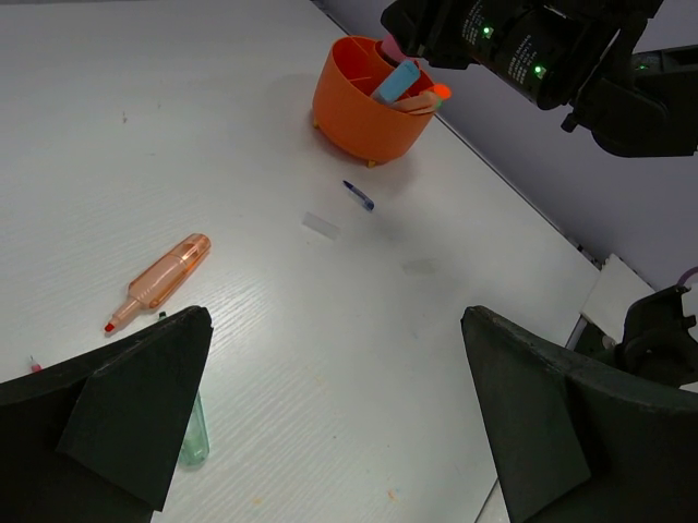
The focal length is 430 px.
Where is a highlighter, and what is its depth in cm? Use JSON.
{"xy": [160, 279], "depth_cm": 34.3}
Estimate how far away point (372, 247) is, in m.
0.480
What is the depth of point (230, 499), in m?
0.290
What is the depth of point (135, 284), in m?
0.334
